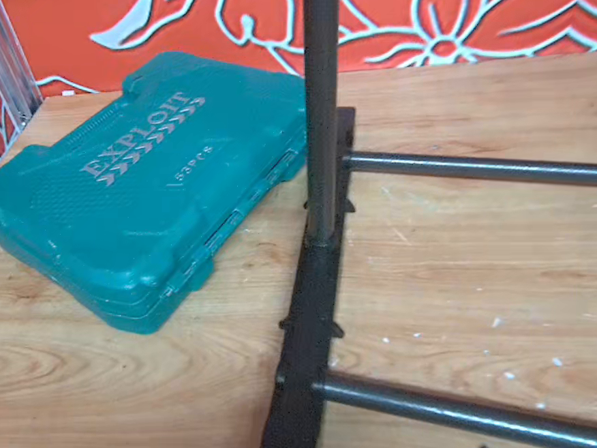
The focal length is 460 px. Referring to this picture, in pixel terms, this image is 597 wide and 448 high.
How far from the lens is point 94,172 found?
34.2 cm

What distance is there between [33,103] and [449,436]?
56.2 cm

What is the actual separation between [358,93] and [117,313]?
0.387 m

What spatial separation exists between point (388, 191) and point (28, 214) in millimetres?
302

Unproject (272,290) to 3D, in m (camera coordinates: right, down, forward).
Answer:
(-0.021, 0.045, 0.337)

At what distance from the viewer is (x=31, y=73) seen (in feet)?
1.712

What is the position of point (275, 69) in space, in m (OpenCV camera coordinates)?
(-0.031, -0.171, 0.546)

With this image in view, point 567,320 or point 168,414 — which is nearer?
point 168,414

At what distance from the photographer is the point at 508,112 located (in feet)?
1.691

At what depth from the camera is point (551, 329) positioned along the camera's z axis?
32.9 centimetres

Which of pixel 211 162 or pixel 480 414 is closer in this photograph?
pixel 480 414

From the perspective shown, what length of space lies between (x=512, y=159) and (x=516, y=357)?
19.8 cm

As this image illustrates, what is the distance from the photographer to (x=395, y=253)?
1.222 feet

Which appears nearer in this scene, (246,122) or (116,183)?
(116,183)

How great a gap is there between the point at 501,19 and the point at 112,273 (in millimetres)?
505

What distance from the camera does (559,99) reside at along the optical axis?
536 mm

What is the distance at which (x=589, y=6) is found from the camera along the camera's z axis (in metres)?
0.561

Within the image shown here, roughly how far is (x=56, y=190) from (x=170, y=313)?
131mm

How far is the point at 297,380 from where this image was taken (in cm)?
26.6

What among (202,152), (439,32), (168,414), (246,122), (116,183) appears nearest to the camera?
(168,414)

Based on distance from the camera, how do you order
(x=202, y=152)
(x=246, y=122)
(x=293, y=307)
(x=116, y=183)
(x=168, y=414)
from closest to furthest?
1. (x=168, y=414)
2. (x=293, y=307)
3. (x=116, y=183)
4. (x=202, y=152)
5. (x=246, y=122)

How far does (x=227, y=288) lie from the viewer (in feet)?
1.097

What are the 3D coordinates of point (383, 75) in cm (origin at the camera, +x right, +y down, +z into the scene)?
(9.6, -16.8, 58.2)
